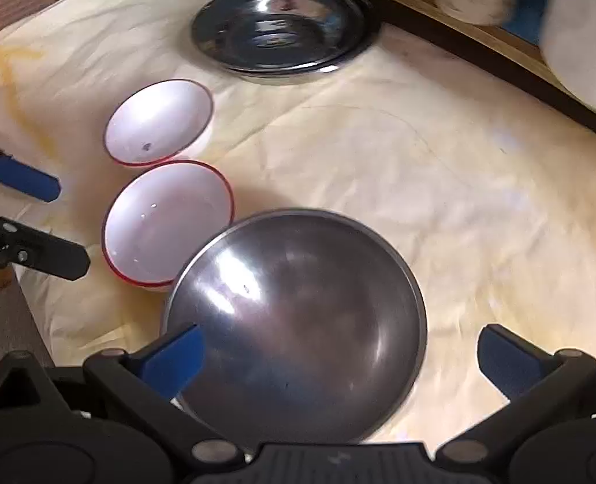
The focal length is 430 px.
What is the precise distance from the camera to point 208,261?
21.4 centimetres

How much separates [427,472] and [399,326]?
14.0cm

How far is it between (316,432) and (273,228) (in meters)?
0.10

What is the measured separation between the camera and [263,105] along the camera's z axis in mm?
327

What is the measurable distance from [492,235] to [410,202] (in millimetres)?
58

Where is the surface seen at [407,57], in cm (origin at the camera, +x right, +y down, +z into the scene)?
(9.3, -16.1, 34.0)

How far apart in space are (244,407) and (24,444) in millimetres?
143

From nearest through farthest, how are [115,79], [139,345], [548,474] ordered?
1. [548,474]
2. [139,345]
3. [115,79]

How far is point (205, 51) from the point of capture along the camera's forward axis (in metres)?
0.33

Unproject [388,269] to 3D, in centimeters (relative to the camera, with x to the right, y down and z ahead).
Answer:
(4.2, 1.3, 19.7)

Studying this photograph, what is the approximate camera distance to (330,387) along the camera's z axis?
0.19m

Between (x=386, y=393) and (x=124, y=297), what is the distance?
16.5 centimetres

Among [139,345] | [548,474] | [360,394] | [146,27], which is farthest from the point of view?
[146,27]

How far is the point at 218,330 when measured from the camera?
208 mm

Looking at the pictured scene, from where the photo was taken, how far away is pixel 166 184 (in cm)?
26.5

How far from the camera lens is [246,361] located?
8.10 inches

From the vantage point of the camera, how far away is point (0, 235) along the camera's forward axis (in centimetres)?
15.3

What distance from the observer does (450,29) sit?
309mm

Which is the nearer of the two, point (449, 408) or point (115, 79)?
point (449, 408)

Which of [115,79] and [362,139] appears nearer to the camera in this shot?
[362,139]

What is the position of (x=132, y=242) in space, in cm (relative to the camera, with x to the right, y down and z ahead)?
(-10.4, 0.1, 25.4)

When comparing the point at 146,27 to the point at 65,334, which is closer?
the point at 65,334

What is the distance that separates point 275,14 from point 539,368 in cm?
39.6
